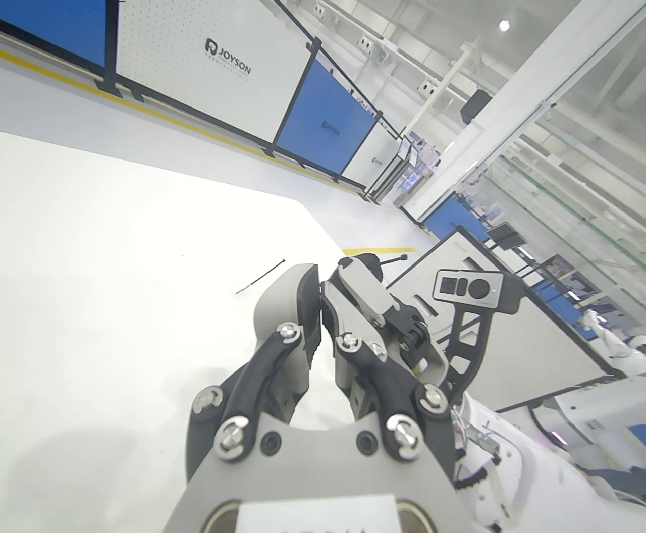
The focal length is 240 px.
- Distance to the surface at (528,170) exceeds distance to the surface at (185,91) by how much?
- Along the optical axis, the surface at (528,170) lies beyond the surface at (185,91) by 2.18 metres.
- Am I right that the surface at (249,153) is closer to the camera than the surface at (460,248), or not?
- No.
- What distance separates the surface at (368,178) from the camera?
- The distance between the lens and the surface at (368,178) is 3.25 metres.
- What depth would a depth sensor at the camera report for the surface at (120,198)?
- From where the picture was taken, the surface at (120,198) is about 0.32 metres away.
- Camera-to-surface at (76,255) range?
- From the viewpoint of this photo, the surface at (76,255) is 0.25 metres away.
